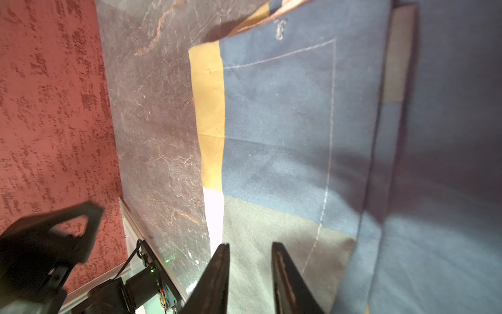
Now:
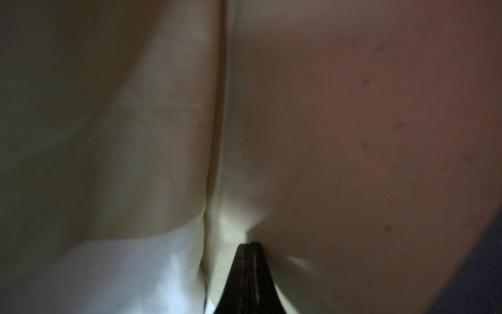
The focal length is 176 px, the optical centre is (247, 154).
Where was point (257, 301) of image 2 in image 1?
on the gripper
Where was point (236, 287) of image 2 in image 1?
on the gripper
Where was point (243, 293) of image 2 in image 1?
on the gripper
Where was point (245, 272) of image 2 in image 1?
on the gripper
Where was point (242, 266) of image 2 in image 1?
on the gripper
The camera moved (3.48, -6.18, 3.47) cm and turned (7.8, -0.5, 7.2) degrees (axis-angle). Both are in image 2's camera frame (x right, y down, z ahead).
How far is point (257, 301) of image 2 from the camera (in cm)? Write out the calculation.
In image 1: it moves with the camera, so can't triangulate
Estimated depth ~ 5.9 cm
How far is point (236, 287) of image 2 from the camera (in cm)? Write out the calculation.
In image 1: it moves with the camera, so can't triangulate
Estimated depth ~ 6.5 cm
